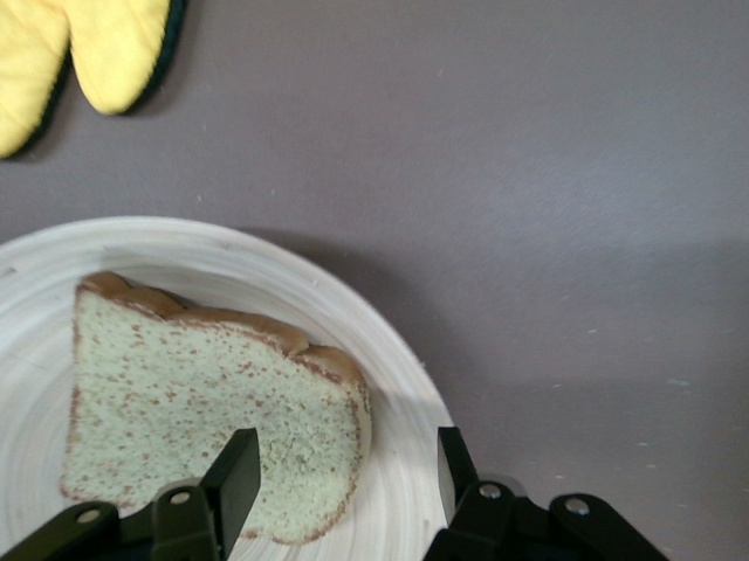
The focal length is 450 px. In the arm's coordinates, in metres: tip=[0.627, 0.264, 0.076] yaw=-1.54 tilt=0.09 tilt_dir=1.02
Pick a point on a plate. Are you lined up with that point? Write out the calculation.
Plate: at (214, 265)
Where the gripper would land: (357, 414)
Error right in the image ≈ -0.065 m
Error up in the image ≈ 0.065 m
Image right, in the arm's axes = (cos(yaw), sin(yaw)) = (cos(-1.54), sin(-1.54)) = (0.031, -1.000)
Image up, in the arm's axes = (-sin(yaw), cos(yaw)) = (1.000, 0.031)
Move = error right × image right + error up × image up = -0.065 × (0.031, -1.000) + 0.065 × (1.000, 0.031) = (0.063, 0.067) m
Goal = tip + move = (0.627, 0.264) + (0.063, 0.067) = (0.690, 0.331) m
Length of the move = √(0.063² + 0.067²) = 0.092 m
Lined up (within 0.02 m)? 0.092 ≥ 0.02, so no
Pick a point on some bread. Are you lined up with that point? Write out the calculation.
Bread: at (172, 376)
Where the gripper would land: (357, 414)
Error right in the image ≈ -0.084 m
Error up in the image ≈ 0.016 m
Image right, in the arm's axes = (cos(yaw), sin(yaw)) = (cos(-1.54), sin(-1.54)) = (0.031, -1.000)
Image up, in the arm's axes = (-sin(yaw), cos(yaw)) = (1.000, 0.031)
Move = error right × image right + error up × image up = -0.084 × (0.031, -1.000) + 0.016 × (1.000, 0.031) = (0.013, 0.084) m
Goal = tip + move = (0.627, 0.264) + (0.013, 0.084) = (0.640, 0.348) m
Length of the move = √(0.013² + 0.084²) = 0.085 m
Lined up (within 0.02 m)? 0.085 ≥ 0.02, so no
